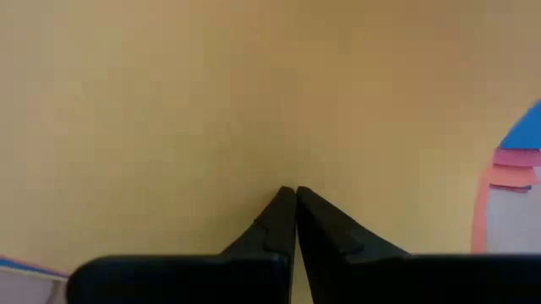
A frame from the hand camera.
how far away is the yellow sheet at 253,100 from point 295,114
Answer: 0.019 metres.
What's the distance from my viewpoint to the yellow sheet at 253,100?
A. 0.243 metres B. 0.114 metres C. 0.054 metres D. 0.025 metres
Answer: B
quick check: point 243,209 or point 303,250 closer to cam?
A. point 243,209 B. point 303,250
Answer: B
